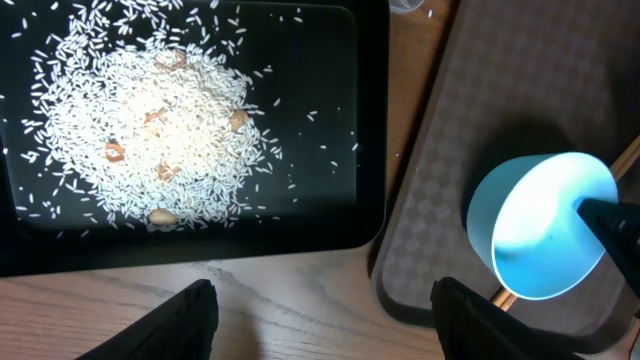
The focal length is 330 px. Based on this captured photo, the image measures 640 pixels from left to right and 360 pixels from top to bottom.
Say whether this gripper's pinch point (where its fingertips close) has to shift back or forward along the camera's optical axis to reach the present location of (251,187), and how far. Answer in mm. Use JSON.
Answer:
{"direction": "forward", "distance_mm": 157}

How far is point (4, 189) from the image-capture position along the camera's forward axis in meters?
0.221

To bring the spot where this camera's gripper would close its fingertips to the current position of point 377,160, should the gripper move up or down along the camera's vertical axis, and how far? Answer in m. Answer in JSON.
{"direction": "up", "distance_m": 0.049}

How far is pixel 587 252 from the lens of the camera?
0.876 ft

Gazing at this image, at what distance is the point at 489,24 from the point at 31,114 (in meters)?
0.347

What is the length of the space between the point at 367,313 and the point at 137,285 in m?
0.194

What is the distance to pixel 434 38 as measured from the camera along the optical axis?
26.1cm

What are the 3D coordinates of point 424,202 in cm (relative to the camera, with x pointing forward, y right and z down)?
(28.1, 8.8, 1.9)

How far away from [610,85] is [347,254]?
0.941ft

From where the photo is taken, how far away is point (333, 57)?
246mm

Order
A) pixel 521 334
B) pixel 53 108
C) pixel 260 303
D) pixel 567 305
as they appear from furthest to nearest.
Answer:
pixel 567 305, pixel 260 303, pixel 53 108, pixel 521 334

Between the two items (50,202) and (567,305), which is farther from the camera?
(567,305)

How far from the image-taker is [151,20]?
220 millimetres

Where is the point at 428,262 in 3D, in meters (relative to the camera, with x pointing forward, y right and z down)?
(0.293, 0.096, 0.074)

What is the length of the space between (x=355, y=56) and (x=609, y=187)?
0.226 metres

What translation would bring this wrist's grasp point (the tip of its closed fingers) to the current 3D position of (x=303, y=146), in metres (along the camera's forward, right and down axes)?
(0.159, -0.014, -0.061)

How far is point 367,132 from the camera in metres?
0.253

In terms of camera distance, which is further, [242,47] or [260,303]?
[260,303]

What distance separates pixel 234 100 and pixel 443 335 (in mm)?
208

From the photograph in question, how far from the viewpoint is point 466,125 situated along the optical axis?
27.6 cm

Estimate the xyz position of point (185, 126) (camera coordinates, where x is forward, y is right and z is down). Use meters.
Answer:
(0.235, -0.100, -0.040)

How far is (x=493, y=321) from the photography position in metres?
0.066

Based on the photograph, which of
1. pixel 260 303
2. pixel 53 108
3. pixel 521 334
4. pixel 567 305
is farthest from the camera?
pixel 567 305

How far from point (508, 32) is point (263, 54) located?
7.99 inches

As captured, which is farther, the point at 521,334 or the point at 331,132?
the point at 331,132

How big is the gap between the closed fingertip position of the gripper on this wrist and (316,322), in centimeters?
21.3

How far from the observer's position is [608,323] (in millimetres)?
343
